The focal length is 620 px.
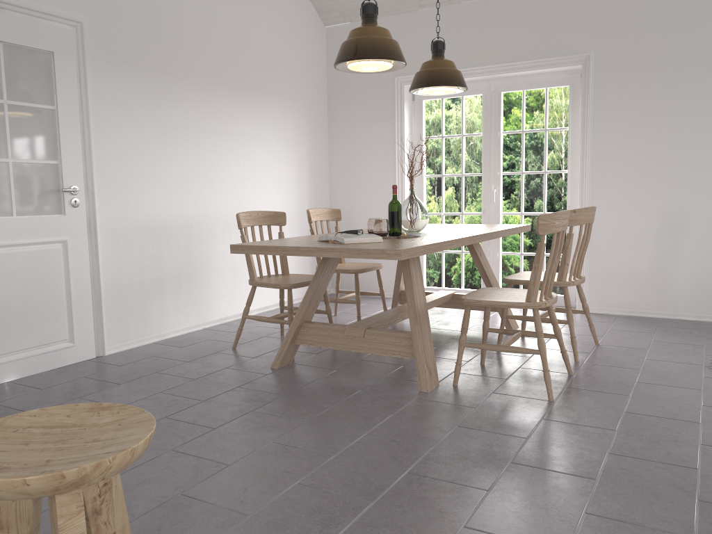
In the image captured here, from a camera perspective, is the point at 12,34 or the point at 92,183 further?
the point at 92,183

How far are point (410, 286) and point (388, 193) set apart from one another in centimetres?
270

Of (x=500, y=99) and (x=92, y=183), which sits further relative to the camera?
(x=500, y=99)

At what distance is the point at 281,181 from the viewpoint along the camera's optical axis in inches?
218

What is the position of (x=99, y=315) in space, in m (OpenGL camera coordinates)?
(-1.63, -0.31, -3.93)

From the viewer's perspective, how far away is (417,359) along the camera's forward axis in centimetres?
318

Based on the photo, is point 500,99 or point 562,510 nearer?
point 562,510

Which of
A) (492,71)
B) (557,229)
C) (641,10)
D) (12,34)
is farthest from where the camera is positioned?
(492,71)

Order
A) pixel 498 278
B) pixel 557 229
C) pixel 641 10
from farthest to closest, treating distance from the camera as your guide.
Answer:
1. pixel 498 278
2. pixel 641 10
3. pixel 557 229

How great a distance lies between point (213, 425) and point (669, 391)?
2.21m

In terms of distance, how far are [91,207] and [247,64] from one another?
192cm

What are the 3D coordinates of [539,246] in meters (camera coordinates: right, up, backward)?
(0.88, 0.10, -2.95)

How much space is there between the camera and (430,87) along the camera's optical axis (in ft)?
13.8

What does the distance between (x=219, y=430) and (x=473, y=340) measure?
2.08 meters

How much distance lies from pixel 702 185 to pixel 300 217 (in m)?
3.33

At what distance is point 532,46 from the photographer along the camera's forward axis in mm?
5087

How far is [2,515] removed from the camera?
1349 millimetres

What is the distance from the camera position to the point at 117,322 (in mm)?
4040

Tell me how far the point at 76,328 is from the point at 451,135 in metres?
3.62

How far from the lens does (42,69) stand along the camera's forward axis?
355 cm

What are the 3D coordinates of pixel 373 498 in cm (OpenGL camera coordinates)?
(6, -76, -203)

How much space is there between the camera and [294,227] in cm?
572

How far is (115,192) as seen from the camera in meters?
3.98
